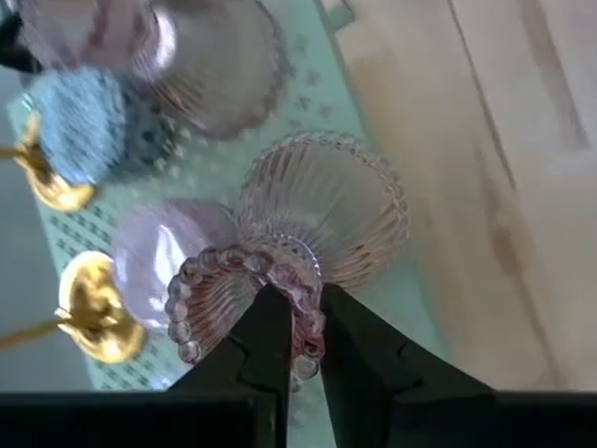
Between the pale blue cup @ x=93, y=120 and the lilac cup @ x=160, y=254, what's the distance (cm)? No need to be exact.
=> 7
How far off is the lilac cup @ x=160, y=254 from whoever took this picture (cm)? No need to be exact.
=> 19
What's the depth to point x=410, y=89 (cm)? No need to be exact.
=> 31
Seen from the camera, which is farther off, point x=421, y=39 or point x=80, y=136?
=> point x=421, y=39
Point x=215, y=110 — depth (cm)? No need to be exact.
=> 19
